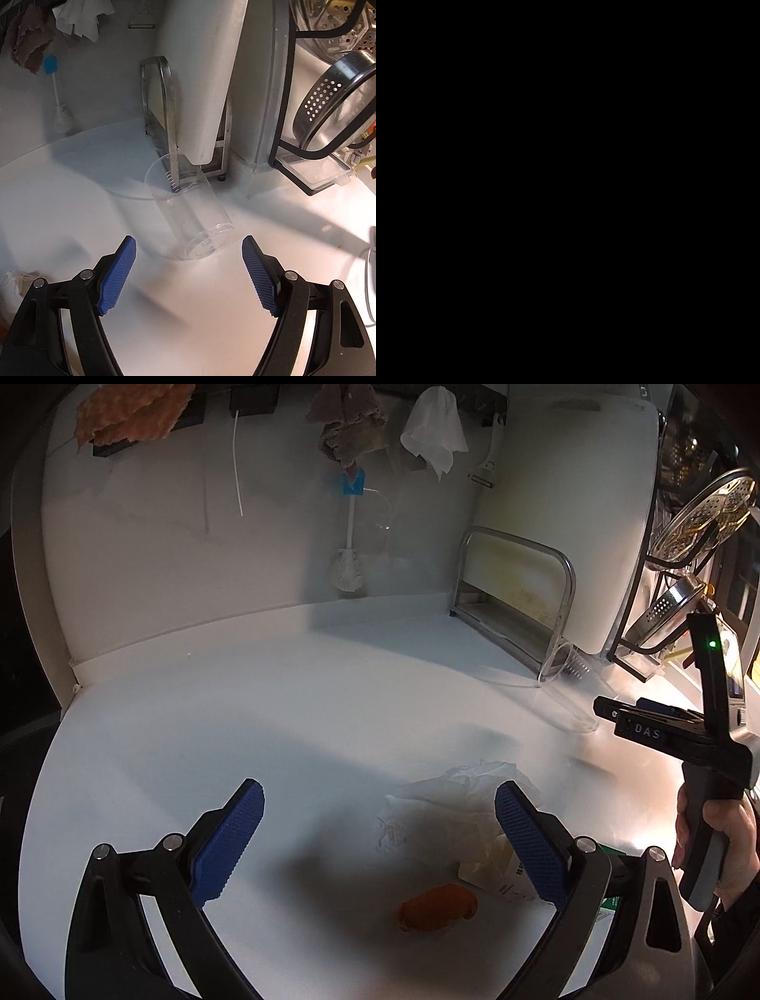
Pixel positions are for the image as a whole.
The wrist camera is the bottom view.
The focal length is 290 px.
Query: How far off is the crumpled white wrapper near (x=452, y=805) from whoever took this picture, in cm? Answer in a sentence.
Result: The crumpled white wrapper near (x=452, y=805) lies at roughly 16.8 cm from the camera.
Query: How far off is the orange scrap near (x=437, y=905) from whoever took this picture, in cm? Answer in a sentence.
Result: The orange scrap near (x=437, y=905) lies at roughly 12.6 cm from the camera.
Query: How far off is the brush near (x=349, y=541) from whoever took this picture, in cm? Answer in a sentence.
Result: The brush near (x=349, y=541) lies at roughly 35.6 cm from the camera.
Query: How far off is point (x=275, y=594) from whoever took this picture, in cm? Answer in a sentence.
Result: Point (x=275, y=594) lies at roughly 36.7 cm from the camera.
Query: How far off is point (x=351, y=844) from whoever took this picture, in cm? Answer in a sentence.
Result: Point (x=351, y=844) lies at roughly 17.5 cm from the camera.
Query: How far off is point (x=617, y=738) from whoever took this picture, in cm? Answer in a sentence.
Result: Point (x=617, y=738) lies at roughly 26.4 cm from the camera.
